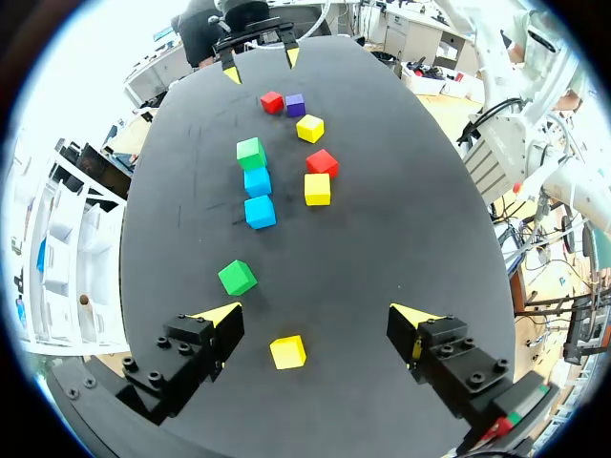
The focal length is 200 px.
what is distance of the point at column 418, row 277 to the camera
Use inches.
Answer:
The camera is 8.9 in from the point at column 418, row 277.
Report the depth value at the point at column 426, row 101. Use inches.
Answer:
Roughly 52.4 in.
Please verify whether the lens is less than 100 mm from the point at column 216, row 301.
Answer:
no
